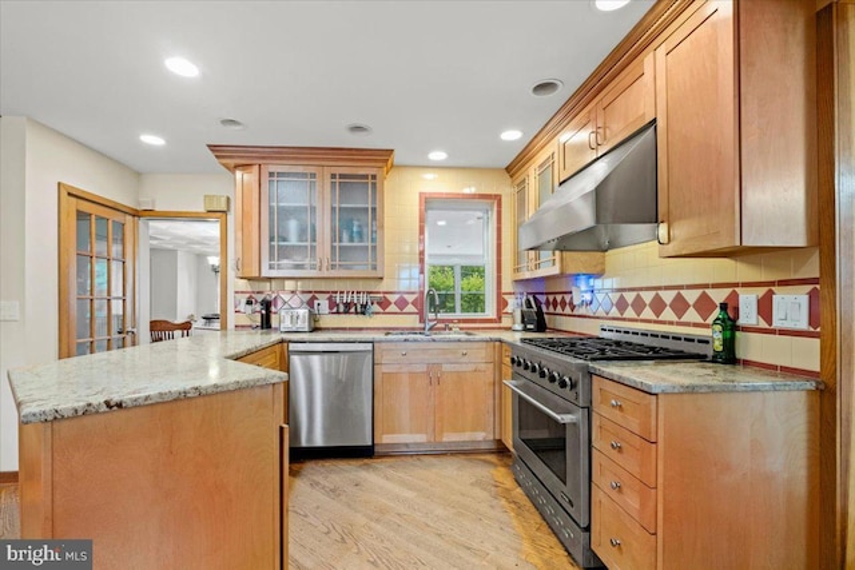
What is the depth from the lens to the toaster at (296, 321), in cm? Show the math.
Opposite edges: (279, 320), (313, 320)
Real size parallel to the image plane ≈ 28.5 cm
Size in the image = 313 - 279 = 34 px
Focal length ≈ 410 px
Depth = focal length · real size / size in the image = 410 · 28.5 / 34 = 343.7 cm
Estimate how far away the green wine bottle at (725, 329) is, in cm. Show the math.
Opposite edges: (723, 301), (723, 364)
Real size parallel to the image plane ≈ 26.0 cm
Size in the image = 364 - 301 = 63 px
Depth = focal length · real size / size in the image = 410 · 26.0 / 63 = 169.2 cm
